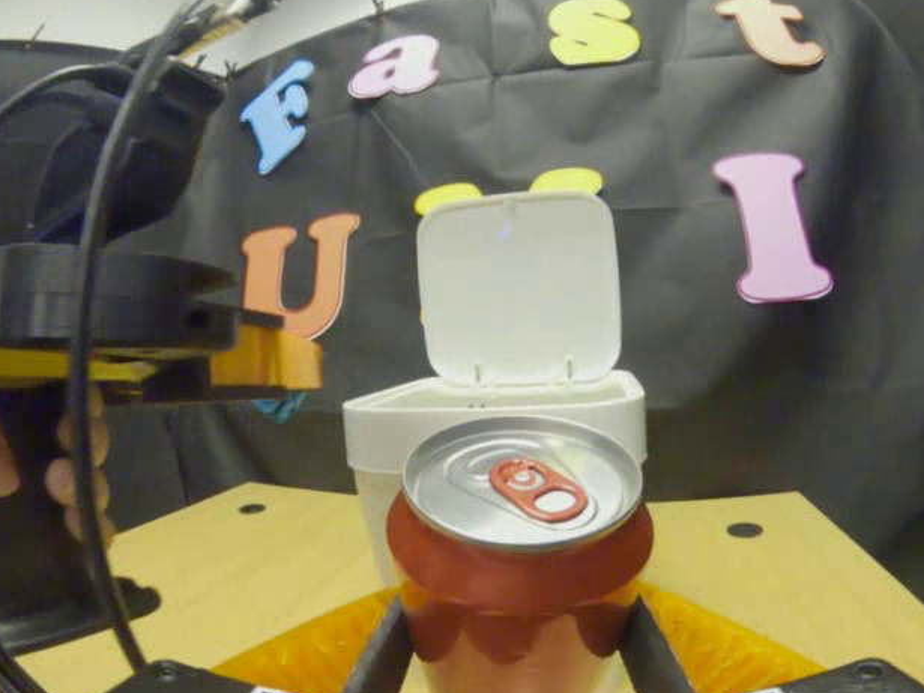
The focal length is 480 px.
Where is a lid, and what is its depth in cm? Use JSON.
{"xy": [519, 275], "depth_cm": 43.6}
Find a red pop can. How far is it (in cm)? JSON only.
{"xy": [519, 516], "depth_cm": 9.5}
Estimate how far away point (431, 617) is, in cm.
9.9
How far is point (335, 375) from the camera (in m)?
0.90
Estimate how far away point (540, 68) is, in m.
0.78
